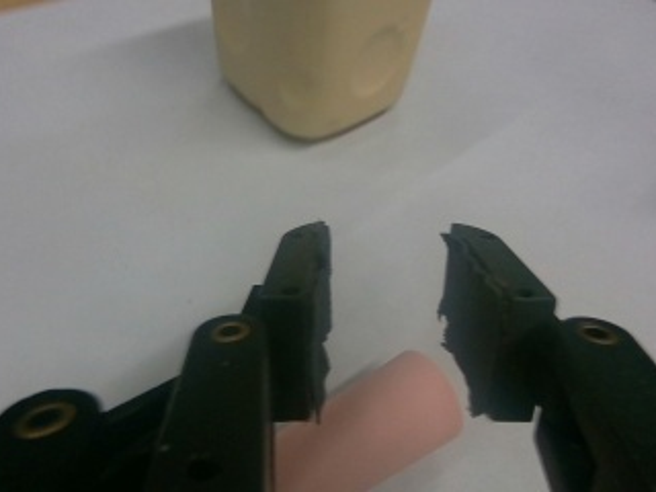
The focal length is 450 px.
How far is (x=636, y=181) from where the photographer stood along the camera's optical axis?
0.24 meters

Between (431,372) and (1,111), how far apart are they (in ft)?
0.75

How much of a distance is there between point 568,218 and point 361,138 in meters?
0.11

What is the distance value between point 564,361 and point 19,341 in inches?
6.60

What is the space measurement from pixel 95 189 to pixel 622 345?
199 mm

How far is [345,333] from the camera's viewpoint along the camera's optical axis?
17.0 cm

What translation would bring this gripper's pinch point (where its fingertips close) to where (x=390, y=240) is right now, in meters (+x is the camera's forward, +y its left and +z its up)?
(0.084, -0.014, 0.010)

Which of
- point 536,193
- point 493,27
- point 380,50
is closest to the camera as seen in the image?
point 380,50

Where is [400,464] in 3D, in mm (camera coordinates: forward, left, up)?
(128, -21, -63)

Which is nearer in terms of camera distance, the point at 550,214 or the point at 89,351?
the point at 89,351

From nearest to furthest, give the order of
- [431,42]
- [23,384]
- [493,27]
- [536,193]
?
1. [23,384]
2. [536,193]
3. [431,42]
4. [493,27]

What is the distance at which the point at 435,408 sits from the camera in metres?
0.13

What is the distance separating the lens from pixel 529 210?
218 millimetres

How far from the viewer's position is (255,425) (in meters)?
0.06

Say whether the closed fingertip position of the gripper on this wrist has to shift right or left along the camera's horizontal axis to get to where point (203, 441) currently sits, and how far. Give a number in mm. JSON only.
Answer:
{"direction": "left", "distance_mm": 29}

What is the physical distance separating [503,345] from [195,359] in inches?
2.03

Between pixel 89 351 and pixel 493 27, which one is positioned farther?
pixel 493 27

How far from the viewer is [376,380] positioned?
0.13 metres

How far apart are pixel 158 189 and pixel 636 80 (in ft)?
1.05

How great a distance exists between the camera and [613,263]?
0.20m

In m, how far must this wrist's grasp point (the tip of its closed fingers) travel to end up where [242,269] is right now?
0.08

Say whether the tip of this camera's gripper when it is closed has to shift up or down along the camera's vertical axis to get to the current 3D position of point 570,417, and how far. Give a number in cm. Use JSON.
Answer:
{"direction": "down", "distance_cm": 1.7}

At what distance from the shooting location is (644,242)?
21.4cm

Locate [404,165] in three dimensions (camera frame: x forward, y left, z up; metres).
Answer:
(0.226, -0.039, 0.041)

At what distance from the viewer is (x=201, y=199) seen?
0.20 metres

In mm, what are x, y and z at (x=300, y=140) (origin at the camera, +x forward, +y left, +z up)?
(228, 14, 54)
